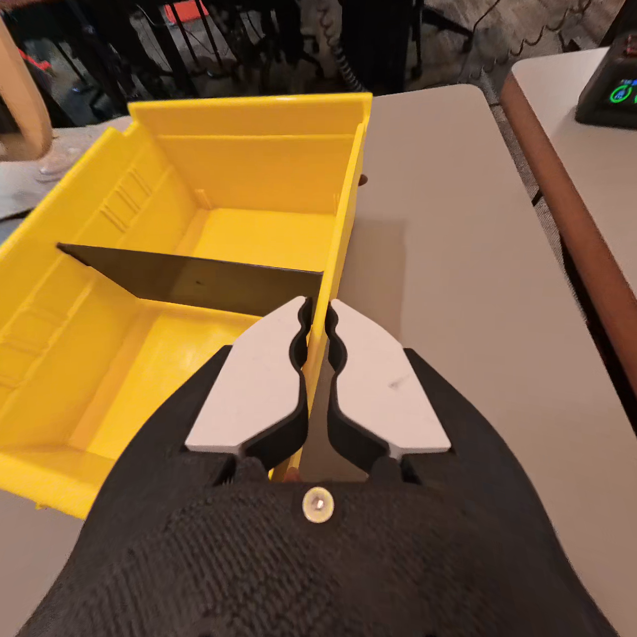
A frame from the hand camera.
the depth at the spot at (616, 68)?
0.231 metres
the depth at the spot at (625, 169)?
0.238 metres
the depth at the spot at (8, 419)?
0.175 metres
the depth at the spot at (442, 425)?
0.069 metres
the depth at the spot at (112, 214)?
0.226 metres
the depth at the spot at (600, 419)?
0.172 metres
